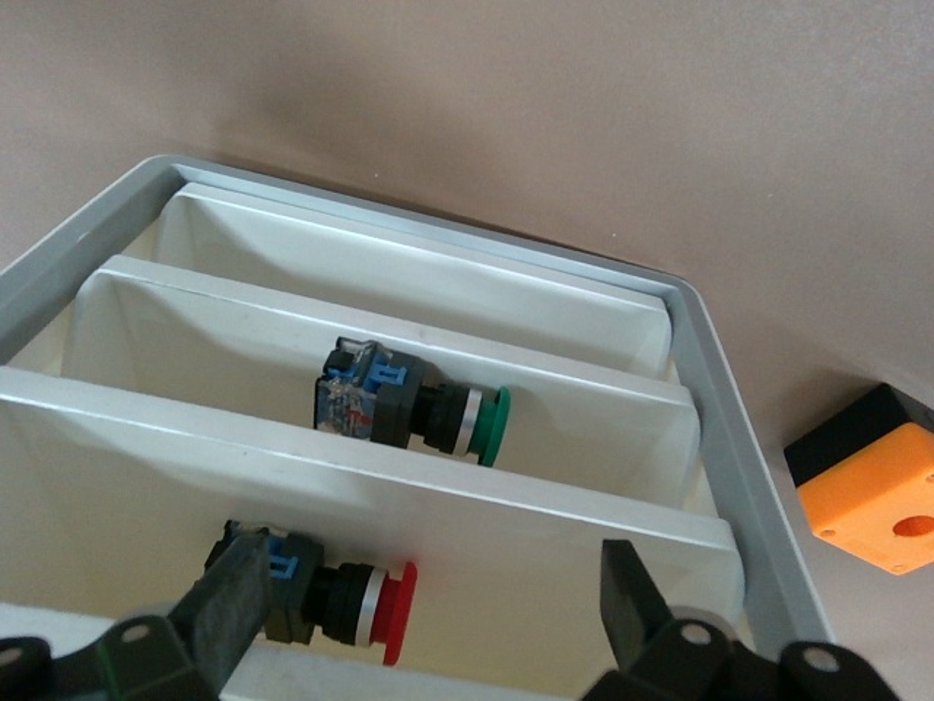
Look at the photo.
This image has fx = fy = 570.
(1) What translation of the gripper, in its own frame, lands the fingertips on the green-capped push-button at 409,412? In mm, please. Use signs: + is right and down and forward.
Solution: -15, -34, 65
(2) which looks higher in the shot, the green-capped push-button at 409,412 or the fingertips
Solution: the green-capped push-button at 409,412
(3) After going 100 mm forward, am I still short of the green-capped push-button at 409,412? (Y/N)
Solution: N
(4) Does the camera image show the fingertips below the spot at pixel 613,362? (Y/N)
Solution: Y
